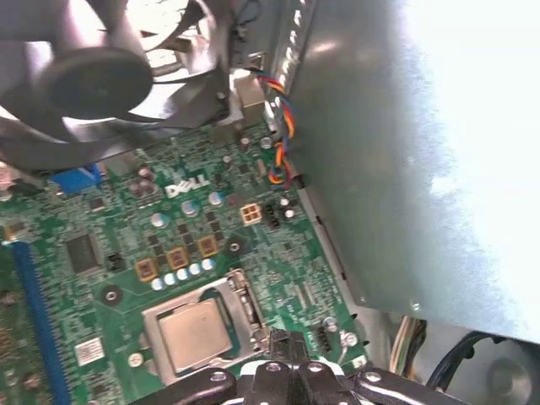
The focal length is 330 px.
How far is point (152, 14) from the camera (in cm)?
13.4
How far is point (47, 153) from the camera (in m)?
0.139
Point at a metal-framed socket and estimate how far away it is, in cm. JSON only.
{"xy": [240, 297], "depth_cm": 19.1}
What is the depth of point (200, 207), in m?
0.206
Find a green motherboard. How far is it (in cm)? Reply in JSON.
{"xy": [195, 229], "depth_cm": 20.3}
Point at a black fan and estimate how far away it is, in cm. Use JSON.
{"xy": [85, 76], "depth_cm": 10.4}
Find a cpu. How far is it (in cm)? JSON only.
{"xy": [196, 333], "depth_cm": 18.4}
